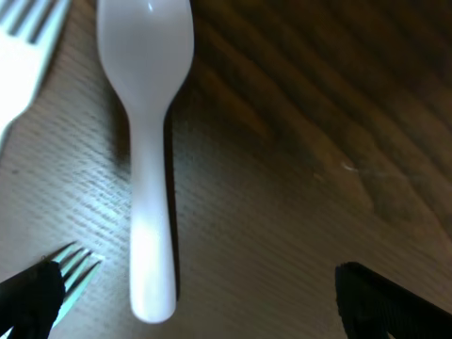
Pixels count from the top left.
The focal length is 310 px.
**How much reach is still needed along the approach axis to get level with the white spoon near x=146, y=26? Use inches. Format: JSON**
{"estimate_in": 2.0}

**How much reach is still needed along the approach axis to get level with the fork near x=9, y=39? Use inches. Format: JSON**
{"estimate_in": 1.9}

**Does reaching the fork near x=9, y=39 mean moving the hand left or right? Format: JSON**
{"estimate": "left"}

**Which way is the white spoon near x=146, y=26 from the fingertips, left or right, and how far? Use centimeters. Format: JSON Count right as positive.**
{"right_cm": -1.7}

